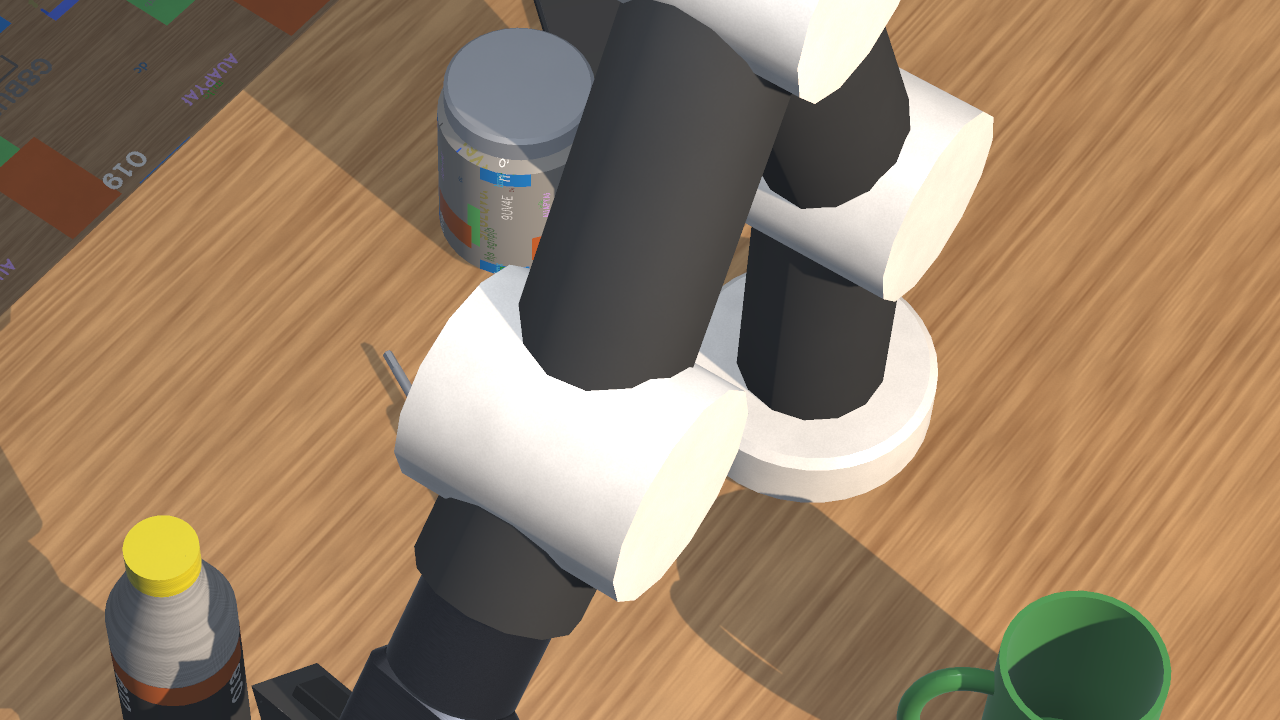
### What's the length of the vector from the bottle near 174,630 to the jar near 506,141 in metres?
about 0.30m

### Quick sanity check: the bottle near 174,630 more than 2m out from the camera?
nope

### how far away is the spot at pixel 503,325 from the spot at pixel 237,330
Give it in metres.
about 0.39m

### which is nearer, the jar near 506,141 or the spot at pixel 503,325
the spot at pixel 503,325

### Give the depth of the spot at pixel 551,576 relative to the camera. Give it in metres.
about 1.20m

### If you measured from the camera, would the spot at pixel 1149,719 or the spot at pixel 135,105 be closer?
the spot at pixel 1149,719

